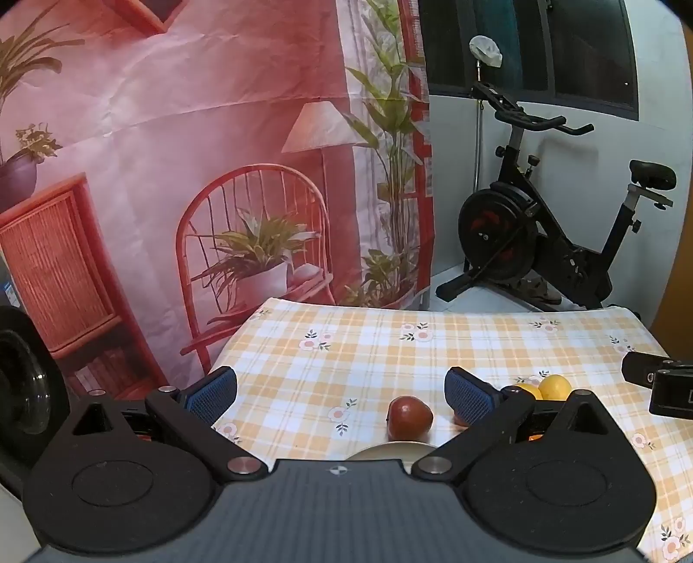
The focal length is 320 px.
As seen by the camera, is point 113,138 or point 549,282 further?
point 549,282

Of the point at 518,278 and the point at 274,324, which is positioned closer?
the point at 274,324

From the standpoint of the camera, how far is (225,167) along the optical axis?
0.607m

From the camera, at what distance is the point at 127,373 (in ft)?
1.888

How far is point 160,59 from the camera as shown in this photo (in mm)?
421

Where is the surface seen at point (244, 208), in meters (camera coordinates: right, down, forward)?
(-0.207, -0.186, 0.672)

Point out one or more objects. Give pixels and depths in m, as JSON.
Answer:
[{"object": "printed red backdrop", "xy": [173, 173], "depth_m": 0.536}, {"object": "red fruit", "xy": [409, 417], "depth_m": 0.373}]

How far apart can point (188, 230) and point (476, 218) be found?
1.343 meters

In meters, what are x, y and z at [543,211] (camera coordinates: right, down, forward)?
(0.873, -0.350, 1.155)

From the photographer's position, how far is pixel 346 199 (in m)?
0.870

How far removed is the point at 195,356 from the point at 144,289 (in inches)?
8.33

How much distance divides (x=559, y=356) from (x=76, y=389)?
0.959m

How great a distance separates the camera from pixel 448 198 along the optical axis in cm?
159.1

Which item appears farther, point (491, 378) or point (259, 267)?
point (259, 267)

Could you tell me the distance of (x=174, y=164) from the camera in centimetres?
53.1

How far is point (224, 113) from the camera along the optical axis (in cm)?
55.7

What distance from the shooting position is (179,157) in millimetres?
532

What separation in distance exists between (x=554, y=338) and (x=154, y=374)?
2.764 ft
